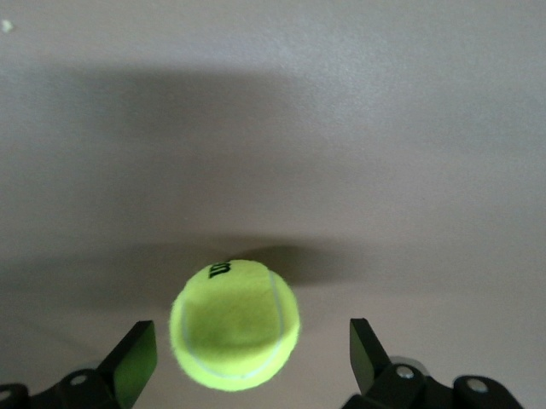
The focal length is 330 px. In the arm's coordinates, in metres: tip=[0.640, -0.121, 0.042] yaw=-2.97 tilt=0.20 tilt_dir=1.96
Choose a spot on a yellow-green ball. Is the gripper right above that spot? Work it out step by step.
Yellow-green ball: at (235, 325)
Spot straight below the gripper: (253, 325)
Error right in the image ≈ -0.009 m
Error up in the image ≈ 0.007 m
Image right, in the arm's axes = (cos(yaw), sin(yaw)) = (cos(-2.97), sin(-2.97)) = (-0.985, -0.171)
Image up, in the arm's axes = (-sin(yaw), cos(yaw)) = (0.171, -0.985)
Move = error right * image right + error up * image up = -0.009 * (-0.985, -0.171) + 0.007 * (0.171, -0.985) = (0.010, -0.005) m
Target = tip + move = (0.640, -0.121) + (0.010, -0.005) = (0.650, -0.126) m
Distance to move = sqrt(0.010^2 + (-0.005)^2) = 0.011 m
Lined up (within 0.02 m)? 0.011 < 0.02, so yes
